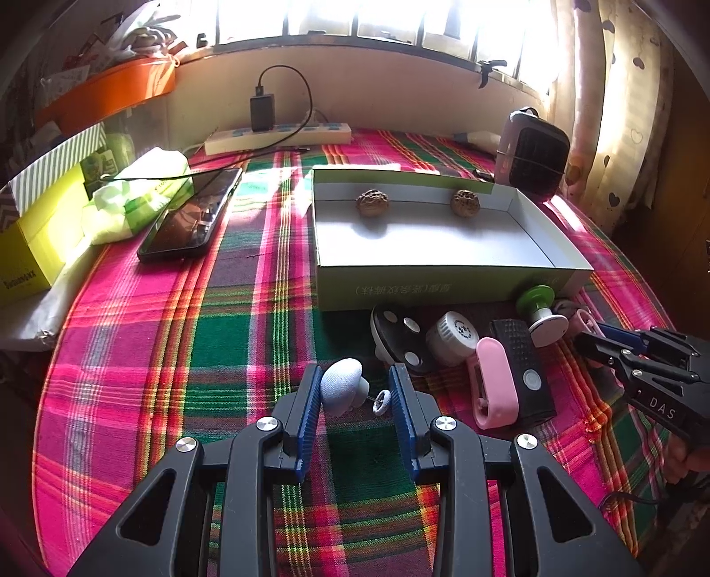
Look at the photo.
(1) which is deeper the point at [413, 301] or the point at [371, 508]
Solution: The point at [413, 301] is deeper.
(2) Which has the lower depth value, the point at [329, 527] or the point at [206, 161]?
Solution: It's the point at [329, 527].
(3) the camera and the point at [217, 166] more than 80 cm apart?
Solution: No.
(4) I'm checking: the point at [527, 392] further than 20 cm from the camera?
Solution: No.
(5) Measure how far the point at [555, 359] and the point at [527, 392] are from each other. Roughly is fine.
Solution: 7 cm or so.
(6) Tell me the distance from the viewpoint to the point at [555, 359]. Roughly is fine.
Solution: 15 cm or so.
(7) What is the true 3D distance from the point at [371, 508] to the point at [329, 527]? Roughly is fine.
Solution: Straight line: 2 cm.
